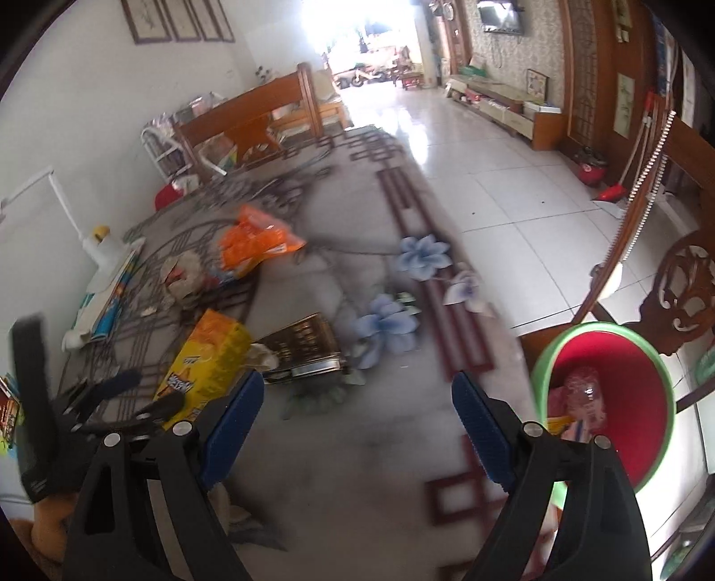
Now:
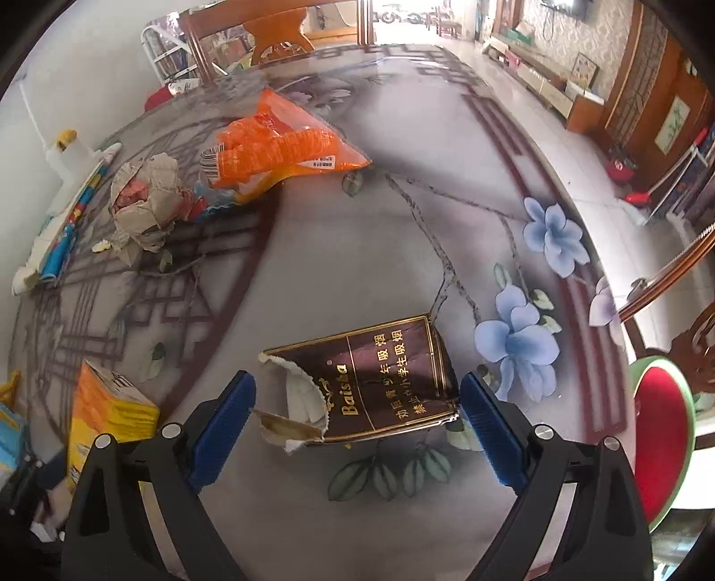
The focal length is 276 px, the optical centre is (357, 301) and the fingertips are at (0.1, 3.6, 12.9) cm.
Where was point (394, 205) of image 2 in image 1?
[318, 265]
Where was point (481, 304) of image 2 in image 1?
[362, 307]
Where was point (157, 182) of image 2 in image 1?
[189, 268]
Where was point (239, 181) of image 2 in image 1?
[234, 265]
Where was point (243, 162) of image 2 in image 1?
[235, 255]
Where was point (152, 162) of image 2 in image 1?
[183, 256]
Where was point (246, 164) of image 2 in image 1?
[237, 256]
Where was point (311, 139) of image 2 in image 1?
[271, 235]
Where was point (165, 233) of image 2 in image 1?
[197, 297]
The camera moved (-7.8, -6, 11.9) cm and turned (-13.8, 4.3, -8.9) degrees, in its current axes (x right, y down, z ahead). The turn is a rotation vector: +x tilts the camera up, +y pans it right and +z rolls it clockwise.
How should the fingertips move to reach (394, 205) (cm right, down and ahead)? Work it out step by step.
Same point in image 1: (318, 265)
Lens distortion: small
Without the rotation = (318, 265) rotated by (13.8, -4.3, 8.9) degrees = (305, 185)
Disparity in x = 305 - 394 = -89 px
Pixels from centre = 305 - 357 = -52 px
Depth = (focal length * move right - pixels from centre * move ahead) / disparity = (276 * (-7.8) - (-52) * 11.9) / (-89) = (-2152.8 - (-618.8)) / (-89) = -1534 / (-89) = 17.2 cm
Right of the camera ≈ 2.4 cm
Down from the camera ≈ -6.3 cm
From the fingertips = (right, down, depth) - fingertips = (2.4, -6.3, 17.2) - (0.1, 3.6, 12.9) = (2.3, -9.9, 4.3) cm
If I closed now, would that point be between the fingertips? no
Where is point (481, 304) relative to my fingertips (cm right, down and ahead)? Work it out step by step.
Same point in image 1: (362, 307)
Lens distortion: small
Without the rotation = (362, 307) rotated by (13.8, -4.3, 8.9) degrees = (345, 239)
Disparity in x = 345 - 481 = -136 px
Pixels from centre = 345 - 357 = -12 px
Depth = (focal length * move right - pixels from centre * move ahead) / disparity = (276 * (-7.8) - (-12) * 11.9) / (-136) = (-2152.8 - (-142.8)) / (-136) = -2010 / (-136) = 14.8 cm
Right of the camera ≈ 7.1 cm
Down from the camera ≈ 0.1 cm
From the fingertips = (right, down, depth) - fingertips = (7.1, 0.1, 14.8) - (0.1, 3.6, 12.9) = (7.0, -3.5, 1.9) cm
If I closed now, would that point be between the fingertips? no
